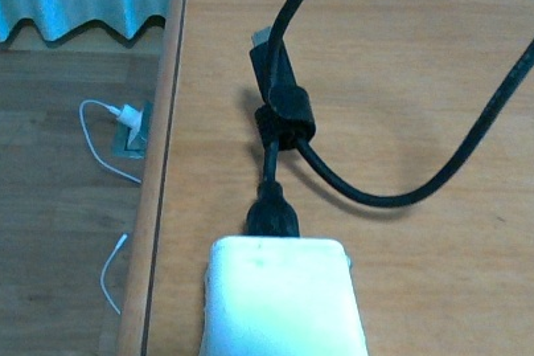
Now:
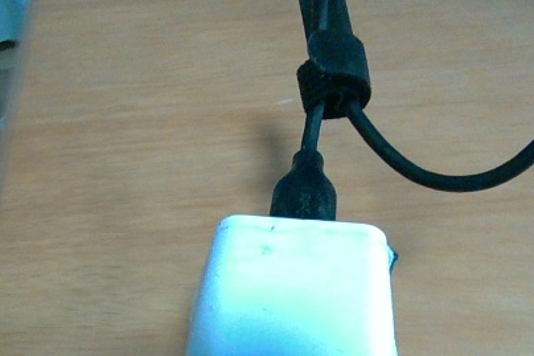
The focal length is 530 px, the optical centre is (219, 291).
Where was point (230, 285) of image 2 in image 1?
moved
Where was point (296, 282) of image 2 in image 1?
moved
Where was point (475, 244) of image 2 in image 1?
out of view
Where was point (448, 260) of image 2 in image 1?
out of view
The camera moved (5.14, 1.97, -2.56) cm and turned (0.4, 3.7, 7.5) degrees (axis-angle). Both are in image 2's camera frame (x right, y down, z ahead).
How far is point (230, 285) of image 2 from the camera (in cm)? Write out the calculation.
Match in image 1: it moved, so can't triangulate
Depth ≈ 9.5 cm
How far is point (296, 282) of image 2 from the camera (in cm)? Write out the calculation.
Match in image 1: it moved, so can't triangulate
Depth ≈ 9.4 cm
